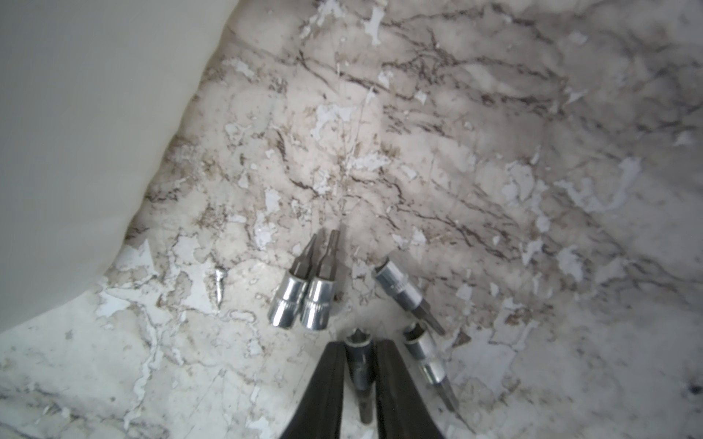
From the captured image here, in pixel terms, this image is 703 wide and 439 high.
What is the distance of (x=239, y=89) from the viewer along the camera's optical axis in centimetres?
9.0

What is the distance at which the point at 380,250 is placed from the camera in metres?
0.09

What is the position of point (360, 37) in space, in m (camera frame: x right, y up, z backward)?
(0.003, 0.059, -0.086)

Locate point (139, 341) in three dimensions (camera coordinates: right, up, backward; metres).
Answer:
(-0.089, -0.048, -0.103)

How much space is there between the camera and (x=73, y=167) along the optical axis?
0.06 metres

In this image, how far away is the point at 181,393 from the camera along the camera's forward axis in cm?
10.4

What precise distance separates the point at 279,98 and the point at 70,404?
0.15 meters

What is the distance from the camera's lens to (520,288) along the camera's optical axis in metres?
0.09

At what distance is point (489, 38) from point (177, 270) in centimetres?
14.1

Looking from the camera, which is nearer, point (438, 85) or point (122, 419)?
point (438, 85)

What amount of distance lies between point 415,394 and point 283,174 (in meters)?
0.08

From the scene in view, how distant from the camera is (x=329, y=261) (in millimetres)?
89

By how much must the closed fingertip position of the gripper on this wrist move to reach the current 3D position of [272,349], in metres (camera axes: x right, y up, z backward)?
(-0.033, 0.001, -0.005)

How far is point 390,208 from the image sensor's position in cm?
9.2

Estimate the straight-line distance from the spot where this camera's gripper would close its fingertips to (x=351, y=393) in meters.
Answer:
0.02

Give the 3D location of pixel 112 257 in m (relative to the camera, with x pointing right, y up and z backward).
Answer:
(-0.092, -0.014, -0.094)

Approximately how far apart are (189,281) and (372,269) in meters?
0.07

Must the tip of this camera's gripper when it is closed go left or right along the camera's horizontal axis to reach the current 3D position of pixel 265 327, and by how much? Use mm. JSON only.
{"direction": "left", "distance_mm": 36}

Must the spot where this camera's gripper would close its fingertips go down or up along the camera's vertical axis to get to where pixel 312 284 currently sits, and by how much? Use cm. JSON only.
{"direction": "up", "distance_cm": 2.8}

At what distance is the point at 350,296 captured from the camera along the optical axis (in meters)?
0.10

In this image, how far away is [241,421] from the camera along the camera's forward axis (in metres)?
0.10

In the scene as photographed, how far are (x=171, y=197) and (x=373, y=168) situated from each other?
0.260ft

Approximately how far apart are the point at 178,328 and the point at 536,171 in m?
0.15
